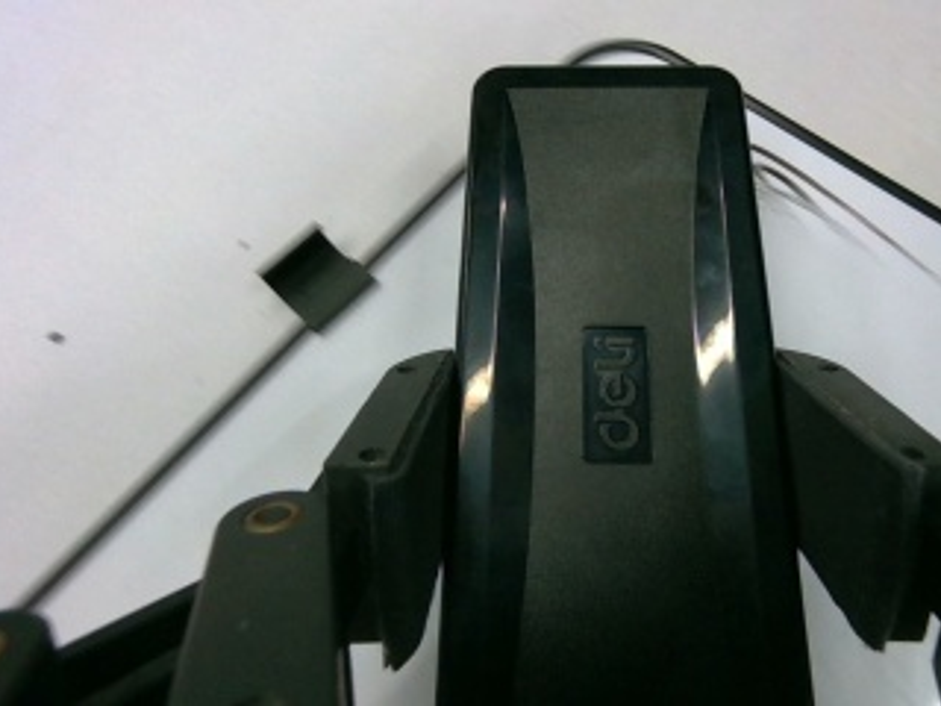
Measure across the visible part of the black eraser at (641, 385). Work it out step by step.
Real span ≈ 4.1 cm
Endpoints: (463, 385), (771, 385)
Apparent span = 771 - 463 = 308 px
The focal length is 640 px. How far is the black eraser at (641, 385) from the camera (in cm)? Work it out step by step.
Distance from the camera = focal length * real span / apparent span = 640 * 4.1 / 308 = 8.5 cm
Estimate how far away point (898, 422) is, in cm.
7.2
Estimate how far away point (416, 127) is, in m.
0.154
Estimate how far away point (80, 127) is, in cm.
15.6
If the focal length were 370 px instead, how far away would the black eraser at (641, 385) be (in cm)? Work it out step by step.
Distance from the camera = focal length * real span / apparent span = 370 * 4.1 / 308 = 4.9 cm
